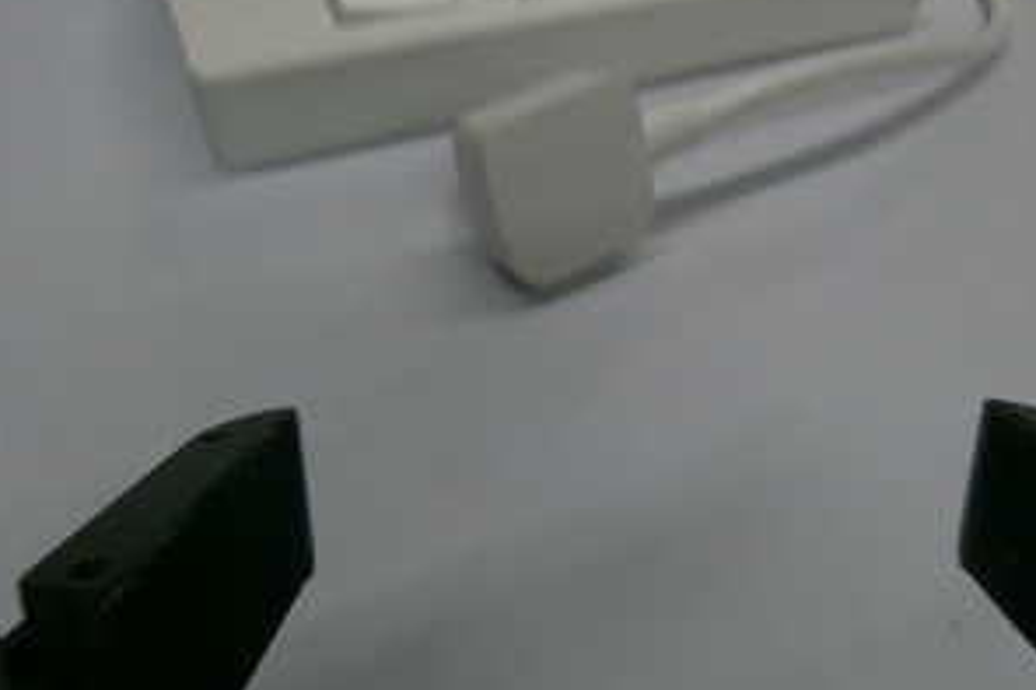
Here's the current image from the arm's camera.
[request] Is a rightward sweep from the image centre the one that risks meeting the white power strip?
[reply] no
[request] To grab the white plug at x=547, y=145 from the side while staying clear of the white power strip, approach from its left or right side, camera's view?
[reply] right
